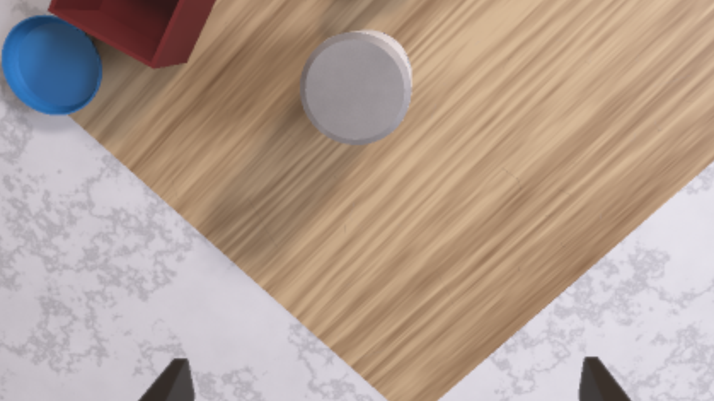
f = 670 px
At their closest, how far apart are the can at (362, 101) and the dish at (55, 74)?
Approximately 16.4 centimeters

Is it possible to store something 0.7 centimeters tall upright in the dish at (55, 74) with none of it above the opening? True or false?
True

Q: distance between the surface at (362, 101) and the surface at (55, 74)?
Approximately 26.9 centimeters

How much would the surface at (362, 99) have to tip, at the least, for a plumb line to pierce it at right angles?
Approximately 0°

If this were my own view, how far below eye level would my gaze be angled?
Approximately 74°

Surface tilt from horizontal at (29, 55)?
Approximately 0°

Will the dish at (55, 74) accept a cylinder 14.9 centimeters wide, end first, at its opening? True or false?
False

